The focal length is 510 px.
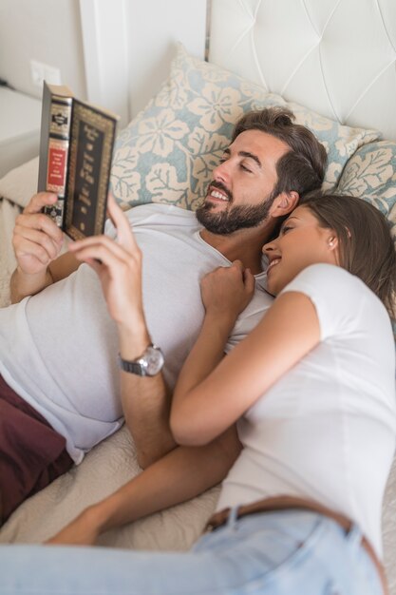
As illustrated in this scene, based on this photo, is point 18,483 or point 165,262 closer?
point 18,483

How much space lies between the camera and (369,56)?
142 cm

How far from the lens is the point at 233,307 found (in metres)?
1.12

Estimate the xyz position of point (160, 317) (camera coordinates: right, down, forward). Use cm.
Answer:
(-8, 5, 112)

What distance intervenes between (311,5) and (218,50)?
0.38 metres

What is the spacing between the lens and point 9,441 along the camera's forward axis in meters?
1.04

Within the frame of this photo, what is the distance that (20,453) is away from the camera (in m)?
1.05

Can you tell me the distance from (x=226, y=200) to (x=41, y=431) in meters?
0.72

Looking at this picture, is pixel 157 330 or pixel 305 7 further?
pixel 305 7

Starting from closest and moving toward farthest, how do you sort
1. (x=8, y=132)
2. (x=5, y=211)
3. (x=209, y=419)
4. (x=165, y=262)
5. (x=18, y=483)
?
(x=209, y=419) < (x=18, y=483) < (x=165, y=262) < (x=5, y=211) < (x=8, y=132)

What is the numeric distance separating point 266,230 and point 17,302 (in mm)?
687

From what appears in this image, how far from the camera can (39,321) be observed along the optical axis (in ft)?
3.74

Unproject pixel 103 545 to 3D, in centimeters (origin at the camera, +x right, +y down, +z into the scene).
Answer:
(-17, 45, 93)

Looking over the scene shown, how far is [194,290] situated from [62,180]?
15.5 inches

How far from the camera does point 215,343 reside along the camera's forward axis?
3.36ft

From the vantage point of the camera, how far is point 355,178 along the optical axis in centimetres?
136

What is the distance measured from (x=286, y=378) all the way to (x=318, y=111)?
105 cm

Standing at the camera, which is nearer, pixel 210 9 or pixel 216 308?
pixel 216 308

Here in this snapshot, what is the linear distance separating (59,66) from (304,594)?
2318 mm

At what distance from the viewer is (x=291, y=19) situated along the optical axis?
5.05 ft

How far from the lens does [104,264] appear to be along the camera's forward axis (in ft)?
2.91

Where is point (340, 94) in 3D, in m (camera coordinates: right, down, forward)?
(0.43, -0.61, 1.52)

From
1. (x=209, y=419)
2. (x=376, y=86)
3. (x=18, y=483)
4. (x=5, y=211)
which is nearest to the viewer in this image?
(x=209, y=419)
